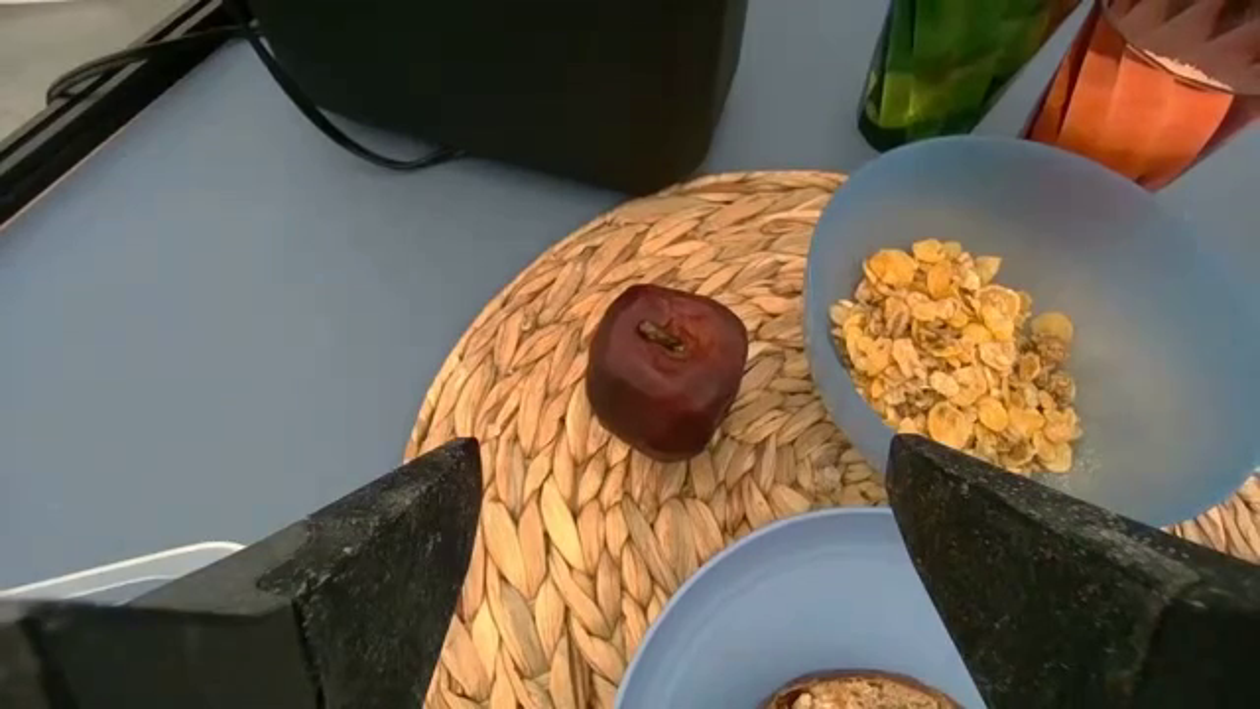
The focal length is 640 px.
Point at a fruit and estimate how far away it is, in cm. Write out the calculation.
Pixel: (672, 337)
Edges: (626, 441), (698, 297)
Size in the image = sqrt((698 - 626)^2 + (441 - 297)^2) = 161 px
Physical size ≈ 5.8 cm
Depth = focal length * physical size / size in the image = 640 * 5.8 / 161 = 23.1 cm
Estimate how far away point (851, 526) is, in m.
0.236
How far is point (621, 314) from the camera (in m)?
0.228
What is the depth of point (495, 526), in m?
0.259
